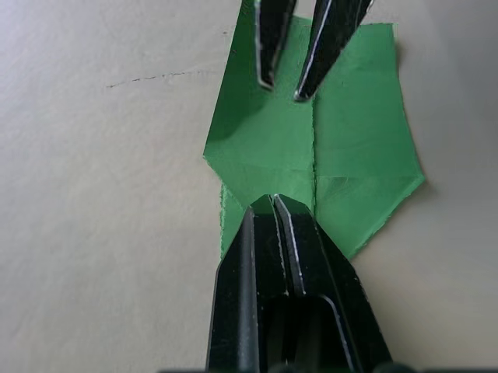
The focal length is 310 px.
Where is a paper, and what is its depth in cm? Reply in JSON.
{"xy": [336, 151], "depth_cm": 11.6}
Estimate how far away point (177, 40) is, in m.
0.145
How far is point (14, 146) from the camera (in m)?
0.122
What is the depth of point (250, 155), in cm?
11.6
